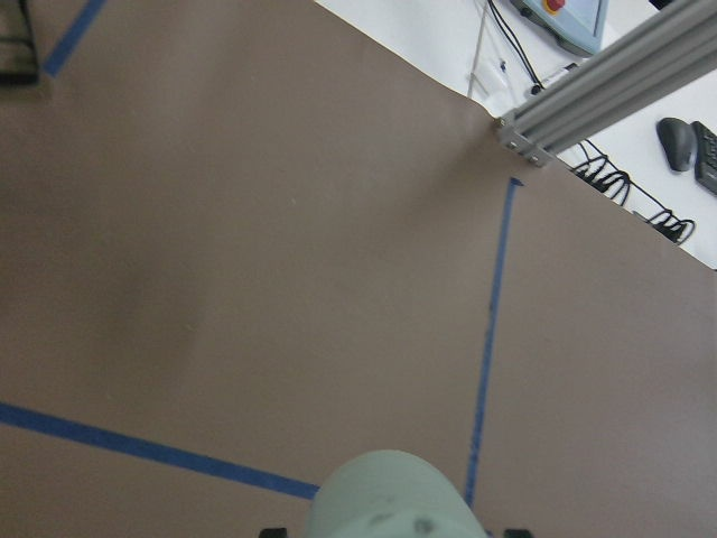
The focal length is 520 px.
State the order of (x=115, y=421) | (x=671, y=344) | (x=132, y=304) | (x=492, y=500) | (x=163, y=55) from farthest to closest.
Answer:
(x=671, y=344)
(x=492, y=500)
(x=163, y=55)
(x=132, y=304)
(x=115, y=421)

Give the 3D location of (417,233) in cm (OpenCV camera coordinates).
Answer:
(5.1, -3.4, 45.8)

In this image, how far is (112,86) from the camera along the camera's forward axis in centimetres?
35.4

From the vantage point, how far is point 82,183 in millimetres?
327

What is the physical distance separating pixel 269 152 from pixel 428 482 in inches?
12.11

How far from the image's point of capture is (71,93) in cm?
33.9

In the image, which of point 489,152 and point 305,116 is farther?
point 489,152

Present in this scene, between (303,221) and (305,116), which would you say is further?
(305,116)

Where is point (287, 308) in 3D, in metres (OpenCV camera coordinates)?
(-0.052, 0.026, 0.376)

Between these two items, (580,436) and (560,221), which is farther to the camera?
(560,221)

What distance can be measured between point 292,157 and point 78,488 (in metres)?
0.266

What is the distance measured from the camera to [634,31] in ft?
1.406

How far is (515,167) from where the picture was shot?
554 mm

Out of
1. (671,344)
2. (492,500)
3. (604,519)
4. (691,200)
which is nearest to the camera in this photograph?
(492,500)

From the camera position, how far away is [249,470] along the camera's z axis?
33.2 cm

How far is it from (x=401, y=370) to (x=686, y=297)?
0.461 m

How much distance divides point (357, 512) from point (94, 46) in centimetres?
36.1

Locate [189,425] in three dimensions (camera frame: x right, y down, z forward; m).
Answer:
(-0.104, 0.094, 0.321)

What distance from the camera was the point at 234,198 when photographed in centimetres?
37.8

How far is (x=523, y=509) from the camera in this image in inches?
17.28

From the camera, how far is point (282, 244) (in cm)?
38.8

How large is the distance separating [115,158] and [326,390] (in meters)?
0.212

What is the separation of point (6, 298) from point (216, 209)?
0.453ft
